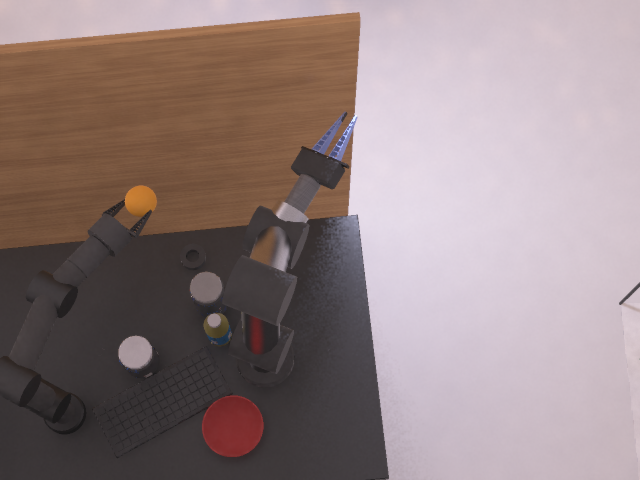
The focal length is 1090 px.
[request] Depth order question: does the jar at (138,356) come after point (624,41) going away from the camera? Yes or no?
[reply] no
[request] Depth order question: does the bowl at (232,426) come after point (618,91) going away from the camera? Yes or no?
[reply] no
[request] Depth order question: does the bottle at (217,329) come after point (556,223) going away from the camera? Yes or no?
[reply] no
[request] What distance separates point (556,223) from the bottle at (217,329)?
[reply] 1.37 m
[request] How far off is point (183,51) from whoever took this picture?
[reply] 2.23 m
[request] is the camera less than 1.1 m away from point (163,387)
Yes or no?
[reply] no
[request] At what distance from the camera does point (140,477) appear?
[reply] 2.48 m
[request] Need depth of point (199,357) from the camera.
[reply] 2.56 m
